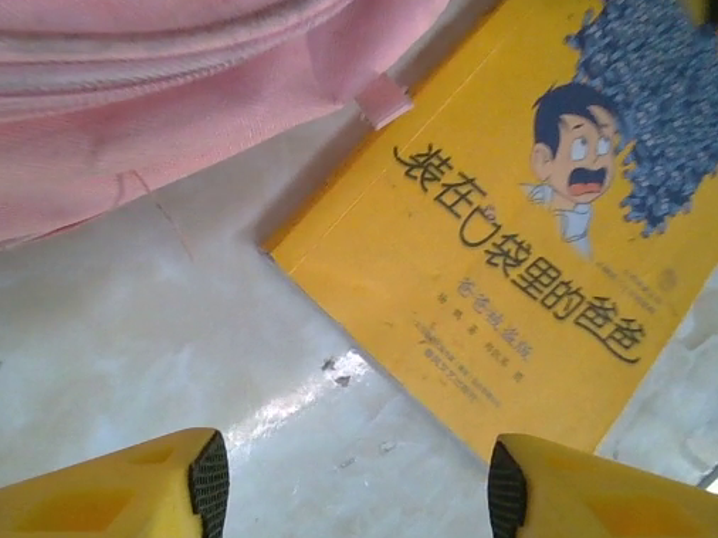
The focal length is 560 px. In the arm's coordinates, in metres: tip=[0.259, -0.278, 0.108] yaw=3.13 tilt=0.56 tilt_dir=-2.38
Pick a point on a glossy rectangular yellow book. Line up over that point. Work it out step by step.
Glossy rectangular yellow book: at (477, 337)
Going straight down, the gripper lands at: (239, 343)
Error right in the picture ≈ 0.080 m
Error up in the picture ≈ -0.002 m
Picture right, in the arm's axes = (cos(yaw), sin(yaw)) = (cos(3.13), sin(3.13)) = (-1.000, 0.012)
Picture up, in the arm's axes = (-sin(yaw), cos(yaw)) = (-0.012, -1.000)
Move = error right × picture right + error up × picture up = 0.080 × (-1.000, 0.012) + (-0.002) × (-0.012, -1.000) = (-0.080, 0.003) m
Target = tip + move = (0.259, -0.278) + (-0.080, 0.003) = (0.179, -0.275) m
Distance to move = √((-0.080)² + 0.003²) = 0.080 m
Lined up already (within 0.02 m)? 0.080 ≥ 0.02, so no
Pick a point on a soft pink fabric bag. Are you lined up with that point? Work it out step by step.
Soft pink fabric bag: at (122, 53)
Going straight down, the gripper lands at: (239, 343)
Error right in the picture ≈ -0.035 m
Error up in the picture ≈ 0.069 m
Picture right, in the arm's axes = (cos(yaw), sin(yaw)) = (cos(3.13), sin(3.13)) = (-1.000, 0.012)
Picture up, in the arm's axes = (-sin(yaw), cos(yaw)) = (-0.012, -1.000)
Move = error right × picture right + error up × picture up = -0.035 × (-1.000, 0.012) + 0.069 × (-0.012, -1.000) = (0.034, -0.069) m
Target = tip + move = (0.259, -0.278) + (0.034, -0.069) = (0.293, -0.347) m
Distance to move = √(0.034² + (-0.069)²) = 0.077 m
Lined up (within 0.02 m)? 0.077 ≥ 0.02, so no
